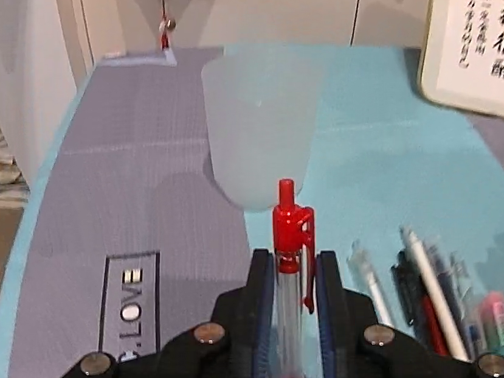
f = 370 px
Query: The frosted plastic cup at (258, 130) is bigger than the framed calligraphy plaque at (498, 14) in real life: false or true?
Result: False.
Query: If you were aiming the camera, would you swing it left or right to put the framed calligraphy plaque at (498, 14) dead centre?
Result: Right.
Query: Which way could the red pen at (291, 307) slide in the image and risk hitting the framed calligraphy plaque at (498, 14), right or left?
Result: Right.
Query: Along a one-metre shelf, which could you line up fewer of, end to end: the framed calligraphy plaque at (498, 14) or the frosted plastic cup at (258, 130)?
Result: The framed calligraphy plaque.
